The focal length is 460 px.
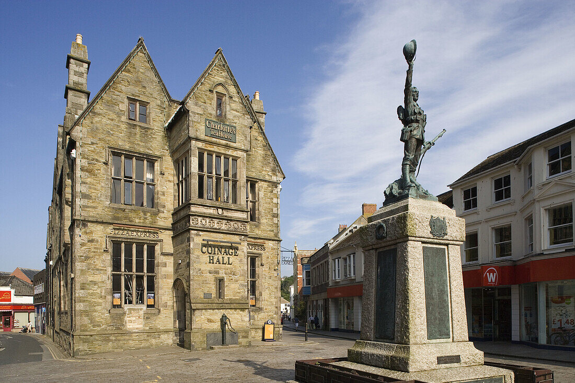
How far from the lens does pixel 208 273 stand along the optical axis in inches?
785

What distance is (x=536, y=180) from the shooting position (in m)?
21.3

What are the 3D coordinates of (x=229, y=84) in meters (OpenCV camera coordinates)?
(-2.95, -5.42, 23.45)

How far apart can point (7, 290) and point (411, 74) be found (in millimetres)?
68635

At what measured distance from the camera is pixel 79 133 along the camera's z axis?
1991 centimetres

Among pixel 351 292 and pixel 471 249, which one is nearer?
pixel 471 249

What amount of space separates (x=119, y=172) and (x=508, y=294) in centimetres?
2127

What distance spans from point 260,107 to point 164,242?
10.8 m

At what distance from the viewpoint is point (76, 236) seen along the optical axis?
19.0 m

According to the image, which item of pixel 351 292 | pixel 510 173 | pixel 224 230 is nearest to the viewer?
pixel 224 230

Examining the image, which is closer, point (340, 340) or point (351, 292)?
point (340, 340)

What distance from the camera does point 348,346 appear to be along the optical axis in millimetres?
22141

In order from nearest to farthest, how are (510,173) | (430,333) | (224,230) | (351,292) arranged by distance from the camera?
(430,333), (224,230), (510,173), (351,292)

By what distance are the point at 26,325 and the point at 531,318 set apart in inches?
2087

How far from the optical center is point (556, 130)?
72.8 feet

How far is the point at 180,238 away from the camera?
20.8 meters

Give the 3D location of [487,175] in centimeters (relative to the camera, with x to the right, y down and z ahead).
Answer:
(1142, -90, 2650)

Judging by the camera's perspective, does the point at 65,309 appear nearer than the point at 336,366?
No

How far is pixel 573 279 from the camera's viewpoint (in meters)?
19.4

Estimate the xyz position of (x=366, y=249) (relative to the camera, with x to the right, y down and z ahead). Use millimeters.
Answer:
(1617, 1185, 9477)

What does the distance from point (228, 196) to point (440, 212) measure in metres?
14.0

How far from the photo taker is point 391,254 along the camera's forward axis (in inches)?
343

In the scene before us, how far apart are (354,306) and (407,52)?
29181mm
